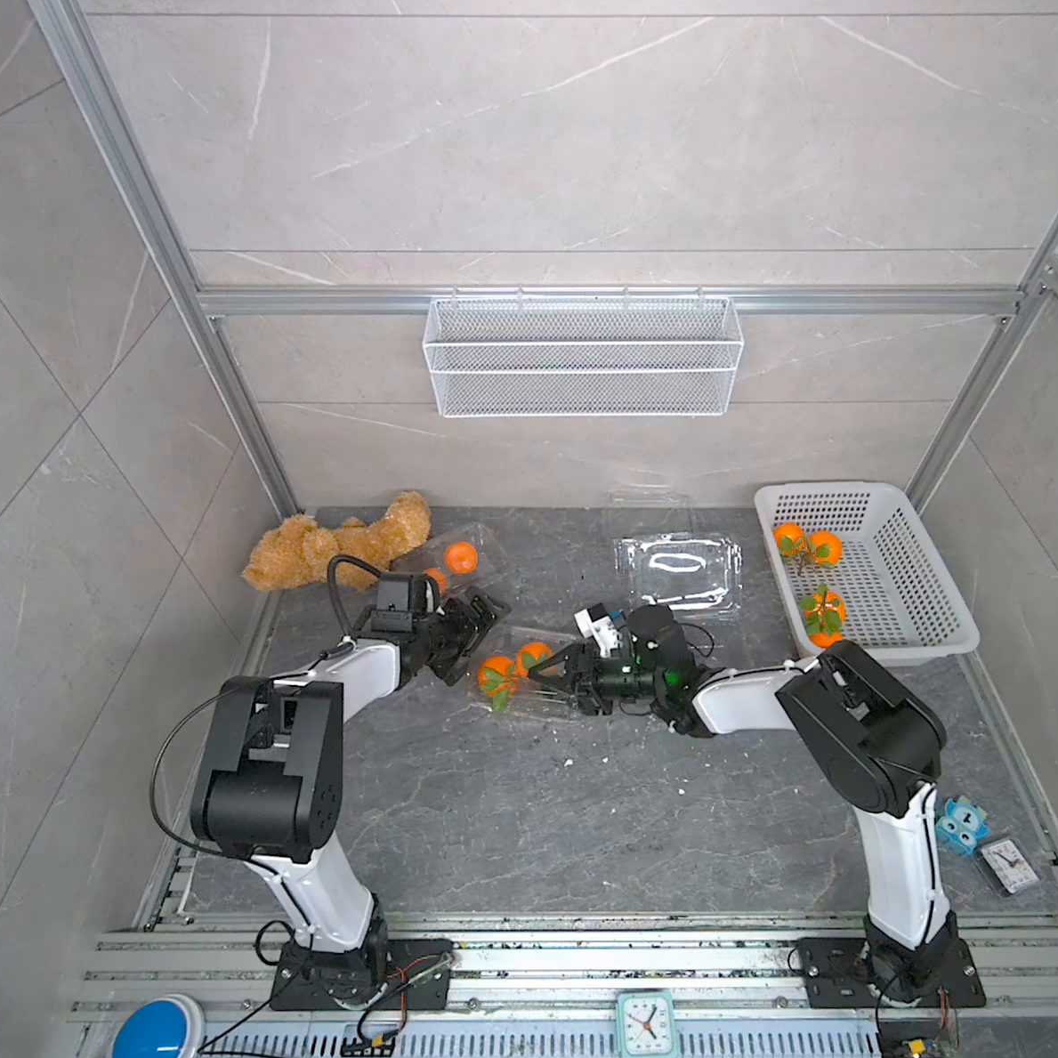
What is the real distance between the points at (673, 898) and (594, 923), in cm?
10.2
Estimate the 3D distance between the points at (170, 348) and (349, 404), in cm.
26.2
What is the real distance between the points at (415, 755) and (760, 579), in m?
0.636
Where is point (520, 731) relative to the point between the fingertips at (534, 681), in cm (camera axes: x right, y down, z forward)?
-2.3, 8.2, 4.2
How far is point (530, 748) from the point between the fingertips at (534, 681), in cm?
10.5
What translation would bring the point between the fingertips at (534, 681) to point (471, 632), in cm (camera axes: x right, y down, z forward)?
-8.2, -7.3, -4.2
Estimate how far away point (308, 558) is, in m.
1.002
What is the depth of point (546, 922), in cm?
81.1
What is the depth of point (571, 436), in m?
1.147
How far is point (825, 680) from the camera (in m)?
0.604
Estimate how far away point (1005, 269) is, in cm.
92.1
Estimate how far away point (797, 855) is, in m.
0.841
